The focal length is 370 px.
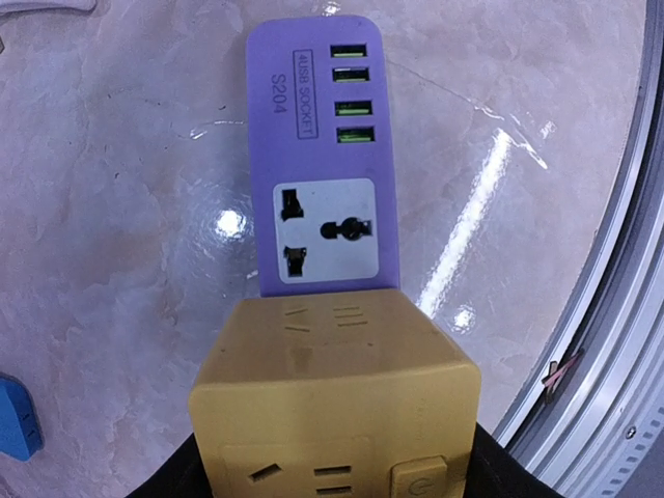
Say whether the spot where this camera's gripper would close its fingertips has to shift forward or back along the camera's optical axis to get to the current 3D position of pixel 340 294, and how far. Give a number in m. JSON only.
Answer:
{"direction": "forward", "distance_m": 0.025}

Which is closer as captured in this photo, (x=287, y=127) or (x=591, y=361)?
(x=287, y=127)

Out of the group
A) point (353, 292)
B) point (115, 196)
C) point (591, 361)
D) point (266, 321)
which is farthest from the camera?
point (591, 361)

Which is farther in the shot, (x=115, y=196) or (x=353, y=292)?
(x=115, y=196)

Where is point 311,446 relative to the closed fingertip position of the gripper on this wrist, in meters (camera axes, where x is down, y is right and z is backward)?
(-0.012, -0.005, 0.029)

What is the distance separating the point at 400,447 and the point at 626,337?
0.193 meters

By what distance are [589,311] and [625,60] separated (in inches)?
6.07

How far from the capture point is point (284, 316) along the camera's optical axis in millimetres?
100

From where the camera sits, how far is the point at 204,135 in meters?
0.146

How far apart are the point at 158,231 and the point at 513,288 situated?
0.166m

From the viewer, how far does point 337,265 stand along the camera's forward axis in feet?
0.405

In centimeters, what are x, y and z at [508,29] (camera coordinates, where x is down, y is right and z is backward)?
(-10.9, 8.7, -14.5)

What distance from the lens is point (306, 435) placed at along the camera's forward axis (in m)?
0.064

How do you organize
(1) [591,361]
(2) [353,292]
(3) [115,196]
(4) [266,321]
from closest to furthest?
(4) [266,321] < (2) [353,292] < (3) [115,196] < (1) [591,361]

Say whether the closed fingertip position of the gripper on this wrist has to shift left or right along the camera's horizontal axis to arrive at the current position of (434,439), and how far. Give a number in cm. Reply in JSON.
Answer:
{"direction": "right", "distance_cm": 1.9}

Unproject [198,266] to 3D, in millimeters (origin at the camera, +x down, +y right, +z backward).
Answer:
(7, -59, -153)

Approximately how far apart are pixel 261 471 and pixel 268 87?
0.112 metres

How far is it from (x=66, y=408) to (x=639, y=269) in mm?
345

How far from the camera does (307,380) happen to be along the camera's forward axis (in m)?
0.064

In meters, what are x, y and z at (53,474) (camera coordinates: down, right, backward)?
(0.156, -0.193, -0.167)

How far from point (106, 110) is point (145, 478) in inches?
7.98

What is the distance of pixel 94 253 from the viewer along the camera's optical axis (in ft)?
0.494

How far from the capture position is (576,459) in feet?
0.580

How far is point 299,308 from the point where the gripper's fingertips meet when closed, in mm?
37

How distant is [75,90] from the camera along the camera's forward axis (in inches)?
5.50

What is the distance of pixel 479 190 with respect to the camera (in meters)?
0.154
